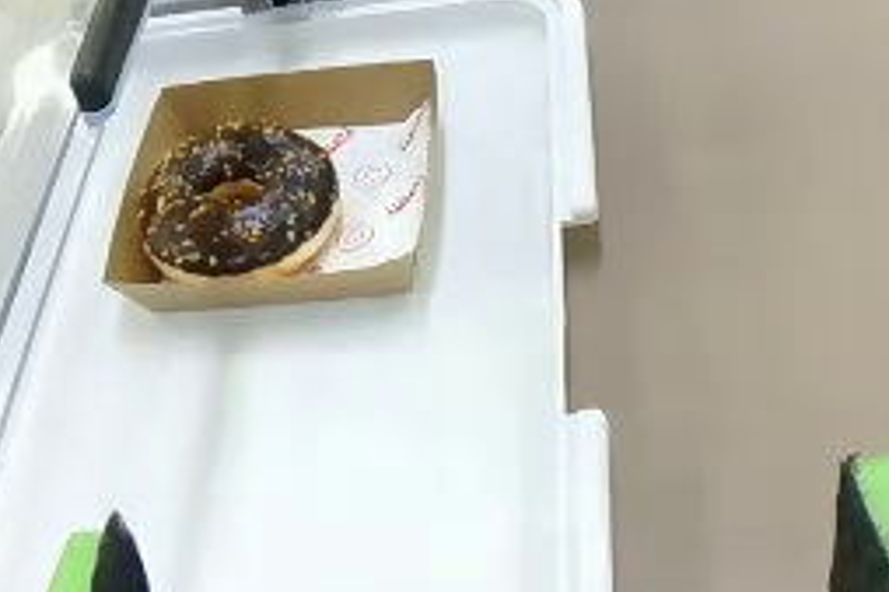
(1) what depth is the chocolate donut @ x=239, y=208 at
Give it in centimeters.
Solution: About 56.5 centimeters.
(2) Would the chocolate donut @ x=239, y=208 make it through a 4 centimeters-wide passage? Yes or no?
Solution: No.
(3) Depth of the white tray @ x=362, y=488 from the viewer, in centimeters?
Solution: That's 47.7 centimeters.
